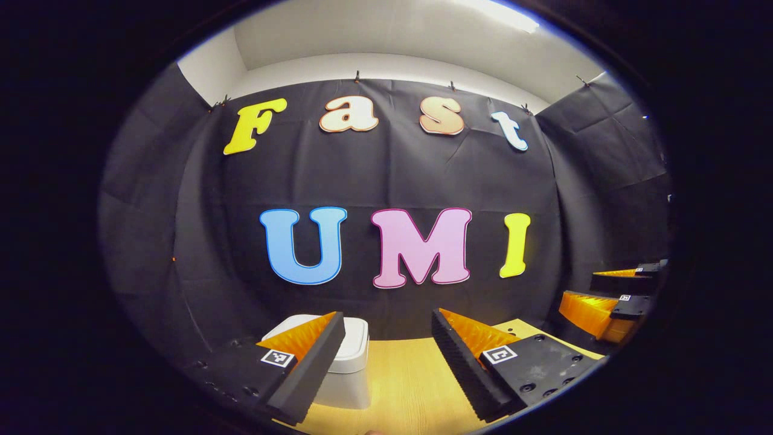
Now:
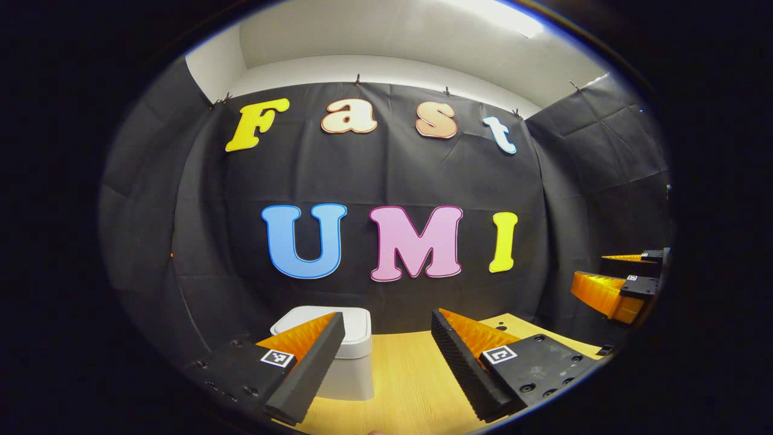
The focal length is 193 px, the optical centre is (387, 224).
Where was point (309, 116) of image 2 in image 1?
[307, 116]
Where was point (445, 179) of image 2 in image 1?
[453, 178]
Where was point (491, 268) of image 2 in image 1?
[502, 273]
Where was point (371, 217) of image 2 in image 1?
[372, 220]
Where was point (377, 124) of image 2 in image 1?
[379, 121]
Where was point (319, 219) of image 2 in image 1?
[318, 223]
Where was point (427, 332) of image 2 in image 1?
[430, 338]
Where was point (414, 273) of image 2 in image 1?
[419, 279]
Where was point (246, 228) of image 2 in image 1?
[245, 232]
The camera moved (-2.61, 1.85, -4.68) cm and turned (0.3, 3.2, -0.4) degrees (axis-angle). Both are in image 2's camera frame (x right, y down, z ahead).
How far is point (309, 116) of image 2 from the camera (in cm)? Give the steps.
Match in image 1: (307, 116)
Lens distortion: too large to triangulate
Estimated depth ≈ 67.0 cm
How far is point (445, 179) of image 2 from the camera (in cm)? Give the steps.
Match in image 1: (453, 178)
Lens distortion: too large to triangulate
Estimated depth ≈ 73.2 cm
